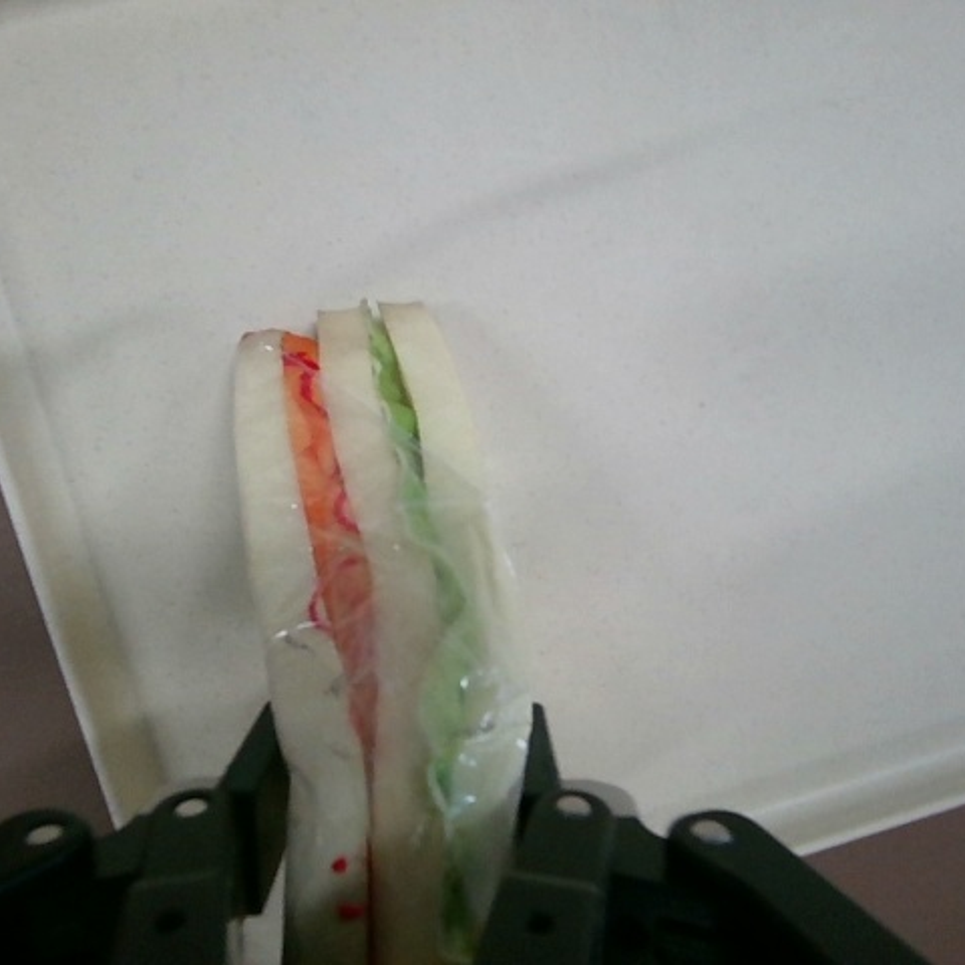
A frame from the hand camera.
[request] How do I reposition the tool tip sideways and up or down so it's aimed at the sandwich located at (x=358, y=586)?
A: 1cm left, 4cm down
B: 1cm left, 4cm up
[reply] B
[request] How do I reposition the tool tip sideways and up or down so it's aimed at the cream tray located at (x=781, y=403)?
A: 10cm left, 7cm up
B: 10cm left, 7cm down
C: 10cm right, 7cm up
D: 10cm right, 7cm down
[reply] C
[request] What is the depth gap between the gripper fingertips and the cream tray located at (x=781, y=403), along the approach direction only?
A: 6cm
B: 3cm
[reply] A
